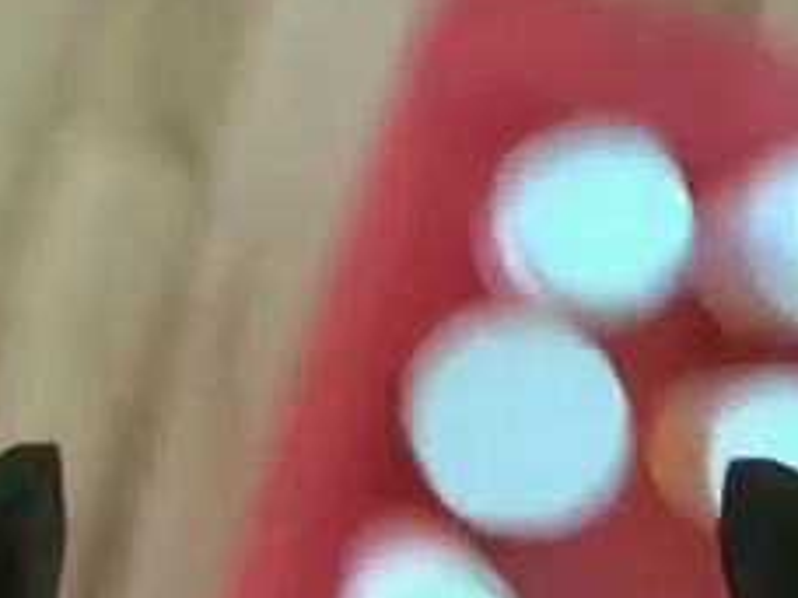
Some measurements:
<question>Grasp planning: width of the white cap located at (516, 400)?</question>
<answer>Around 46mm</answer>
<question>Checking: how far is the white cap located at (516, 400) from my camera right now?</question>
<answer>Around 240mm</answer>
